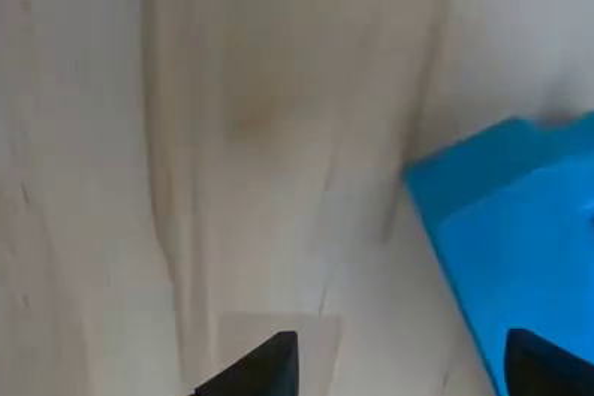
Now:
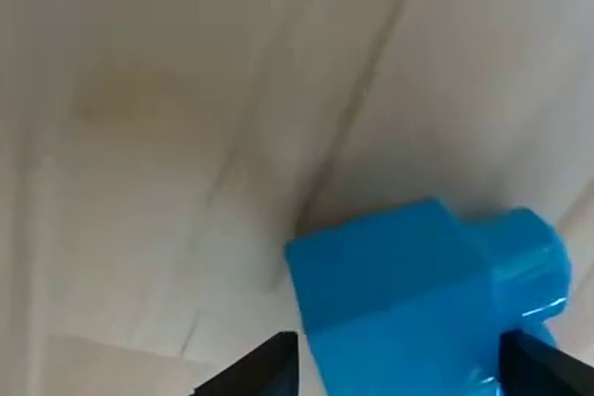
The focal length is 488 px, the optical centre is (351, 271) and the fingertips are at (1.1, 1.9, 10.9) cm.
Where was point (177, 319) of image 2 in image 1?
[313, 280]
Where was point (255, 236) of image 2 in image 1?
[367, 190]
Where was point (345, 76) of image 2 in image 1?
[422, 37]
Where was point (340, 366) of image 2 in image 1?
[462, 256]
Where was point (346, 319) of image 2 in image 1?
[466, 207]
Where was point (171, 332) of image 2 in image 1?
[309, 293]
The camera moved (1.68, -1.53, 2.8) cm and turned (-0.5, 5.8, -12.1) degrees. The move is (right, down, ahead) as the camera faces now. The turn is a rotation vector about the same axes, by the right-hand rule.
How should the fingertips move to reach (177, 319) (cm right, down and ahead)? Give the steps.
Match in image 1: (313, 280)
Lens distortion: small
With the camera's turn undone = (313, 280) rotated by (0.5, -5.8, 12.1) degrees = (262, 262)
Disparity in x = 262 - 177 = 85 px
Pixels from centre = 262 - 351 = -89 px
Depth = (focal length × move right - pixels from centre × move ahead) / disparity = (488 × 1.68 - (-89) × 2.8) / 85 = (819.84 - (-249.2)) / 85 = 1069.04 / 85 = 12.6 cm
Right of the camera = (x - centre x) × depth / focal length = (177 - 351) × 12.6 / 488 = -4.5 cm
Down from the camera = (y - centre y) × depth / focal length = (319 - 271) × 12.6 / 488 = 1.2 cm
Offset = (right, down, depth) - fingertips = (-4.5, 1.2, 12.6) - (1.1, 1.9, 10.9) = (-5.6, -0.7, 1.7) cm
Is that point where the fingertips would close? no
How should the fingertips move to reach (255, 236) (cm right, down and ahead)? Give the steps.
Match in image 1: (367, 190)
Lens distortion: small
With the camera's turn undone = (367, 190) rotated by (0.5, -5.8, 12.1) degrees = (335, 186)
Disparity in x = 335 - 255 = 80 px
Pixels from centre = 335 - 351 = -16 px
Depth = (focal length × move right - pixels from centre × move ahead) / disparity = (488 × 1.68 - (-16) × 2.8) / 80 = (819.84 - (-44.8)) / 80 = 864.64 / 80 = 10.8 cm
Right of the camera = (x - centre x) × depth / focal length = (255 - 351) × 10.8 / 488 = -2.1 cm
Down from the camera = (y - centre y) × depth / focal length = (236 - 271) × 10.8 / 488 = -0.8 cm
Offset = (right, down, depth) - fingertips = (-2.1, -0.8, 10.8) - (1.1, 1.9, 10.9) = (-3.2, -2.7, -0.1) cm
Is that point where the fingertips would close? no
